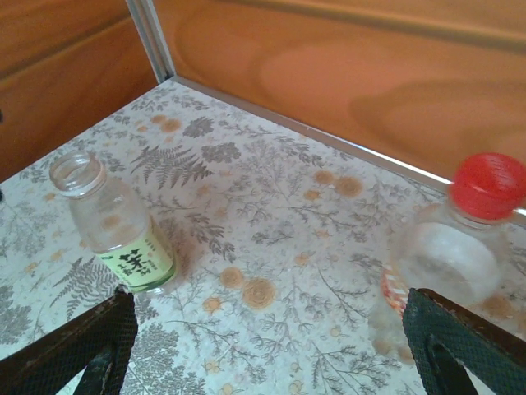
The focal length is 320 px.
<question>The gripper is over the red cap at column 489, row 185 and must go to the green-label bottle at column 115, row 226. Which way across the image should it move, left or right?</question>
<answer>Left.</answer>
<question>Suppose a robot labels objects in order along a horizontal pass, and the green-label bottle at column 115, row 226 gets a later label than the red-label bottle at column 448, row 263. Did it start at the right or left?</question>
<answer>Right.</answer>
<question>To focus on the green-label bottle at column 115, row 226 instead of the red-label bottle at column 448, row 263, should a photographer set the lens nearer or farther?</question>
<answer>Farther.</answer>
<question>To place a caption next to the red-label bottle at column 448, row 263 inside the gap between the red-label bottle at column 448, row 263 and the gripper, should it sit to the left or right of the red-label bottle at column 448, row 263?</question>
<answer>Left.</answer>
